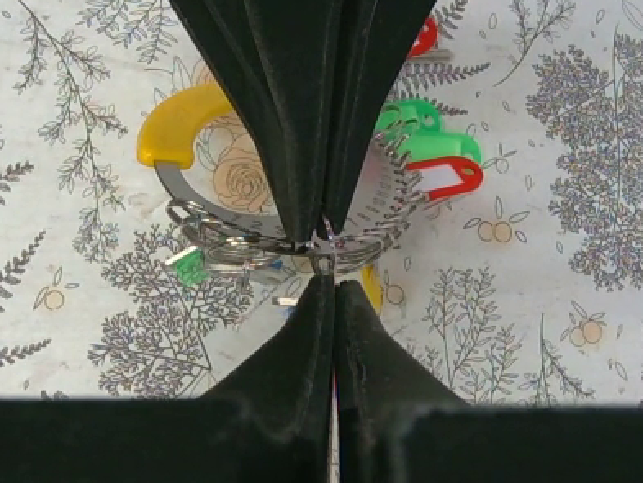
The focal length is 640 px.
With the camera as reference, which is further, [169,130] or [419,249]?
[419,249]

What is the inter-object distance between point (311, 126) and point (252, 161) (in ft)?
0.48

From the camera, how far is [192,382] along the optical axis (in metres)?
0.26

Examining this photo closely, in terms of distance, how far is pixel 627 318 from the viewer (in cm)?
29.1

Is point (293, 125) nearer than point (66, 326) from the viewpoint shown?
Yes

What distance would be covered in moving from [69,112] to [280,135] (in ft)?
0.52

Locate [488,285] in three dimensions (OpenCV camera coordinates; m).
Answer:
(0.074, 0.019, 0.284)

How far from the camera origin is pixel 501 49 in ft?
0.99

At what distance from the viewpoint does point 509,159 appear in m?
0.29

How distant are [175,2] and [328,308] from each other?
0.09m

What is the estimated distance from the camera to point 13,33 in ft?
0.88

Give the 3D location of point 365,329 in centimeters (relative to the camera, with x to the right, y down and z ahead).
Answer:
(0.8, 1.5, 11.0)

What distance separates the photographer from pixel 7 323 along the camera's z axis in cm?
25.2

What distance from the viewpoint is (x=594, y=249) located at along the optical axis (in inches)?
11.58

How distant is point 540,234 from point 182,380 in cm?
16.9

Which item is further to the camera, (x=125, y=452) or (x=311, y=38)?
(x=311, y=38)

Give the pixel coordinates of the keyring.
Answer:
[228,243]

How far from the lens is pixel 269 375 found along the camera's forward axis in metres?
0.09
